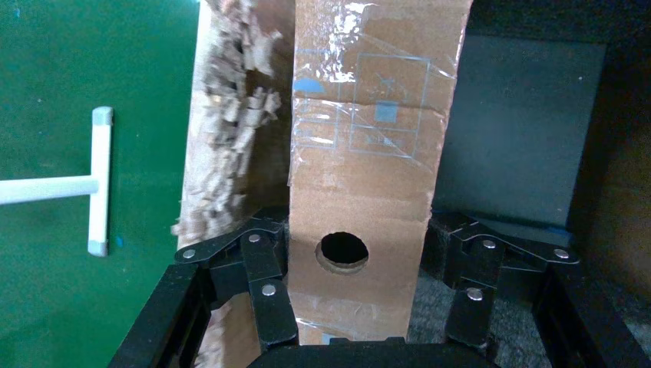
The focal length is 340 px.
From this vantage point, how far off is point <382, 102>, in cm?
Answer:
The depth is 11.5 cm.
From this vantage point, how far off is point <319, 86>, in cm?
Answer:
The depth is 11.7 cm.
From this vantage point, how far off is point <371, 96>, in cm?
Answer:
The depth is 11.5 cm.
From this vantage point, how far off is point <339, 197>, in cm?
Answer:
The depth is 12.7 cm.
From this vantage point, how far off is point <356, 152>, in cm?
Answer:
The depth is 12.1 cm.
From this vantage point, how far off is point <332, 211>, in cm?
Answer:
The depth is 12.9 cm.
